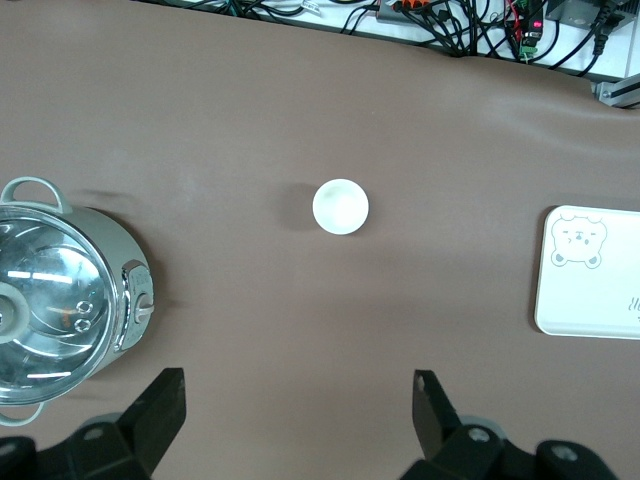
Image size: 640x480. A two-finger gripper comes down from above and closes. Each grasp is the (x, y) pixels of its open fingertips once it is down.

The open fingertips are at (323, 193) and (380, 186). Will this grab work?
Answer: No

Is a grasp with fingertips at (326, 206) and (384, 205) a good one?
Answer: No

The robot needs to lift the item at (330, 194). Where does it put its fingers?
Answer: [[329, 178], [346, 236]]

